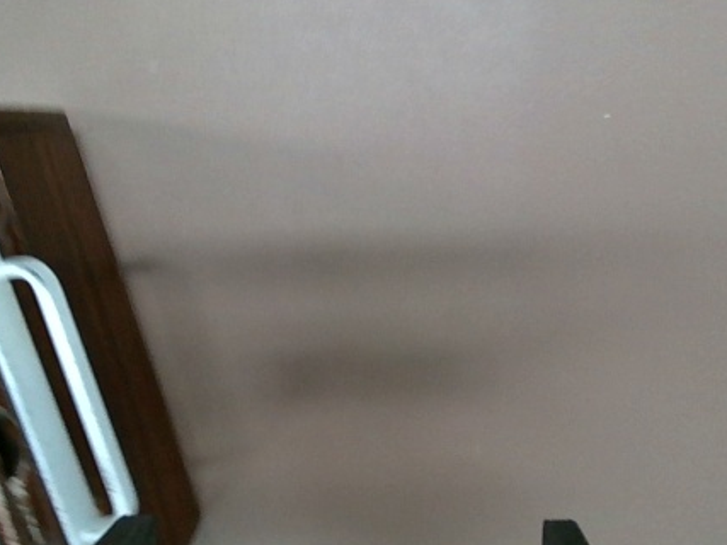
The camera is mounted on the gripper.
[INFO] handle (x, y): (33, 378)
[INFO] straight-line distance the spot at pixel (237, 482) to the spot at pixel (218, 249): 8.3 inches
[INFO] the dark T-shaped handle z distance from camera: Not in view
